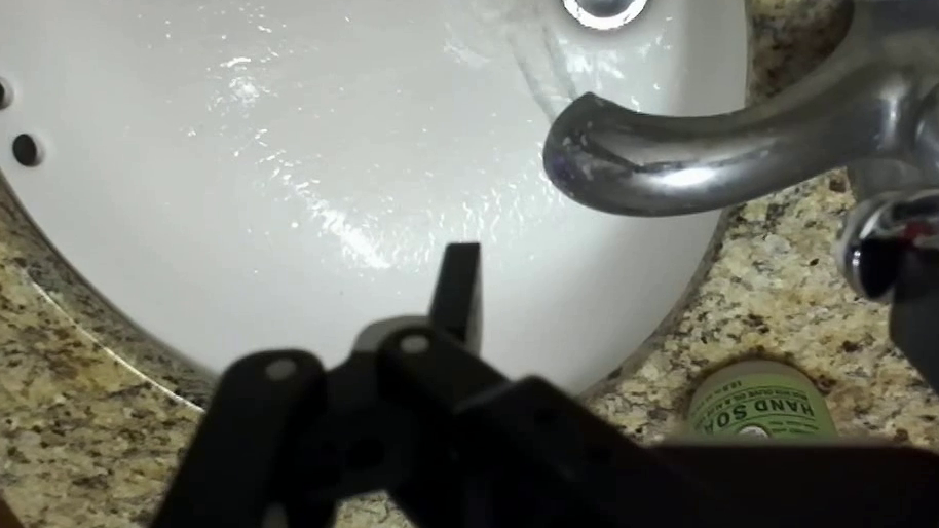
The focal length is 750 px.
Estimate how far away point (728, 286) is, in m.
0.351
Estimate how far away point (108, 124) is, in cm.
39.5
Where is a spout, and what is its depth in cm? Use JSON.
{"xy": [635, 163], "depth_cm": 23.5}
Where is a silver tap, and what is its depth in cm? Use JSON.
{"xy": [936, 109], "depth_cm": 22.8}
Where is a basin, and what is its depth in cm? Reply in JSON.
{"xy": [265, 40], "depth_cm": 42.1}
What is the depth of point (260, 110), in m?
0.434
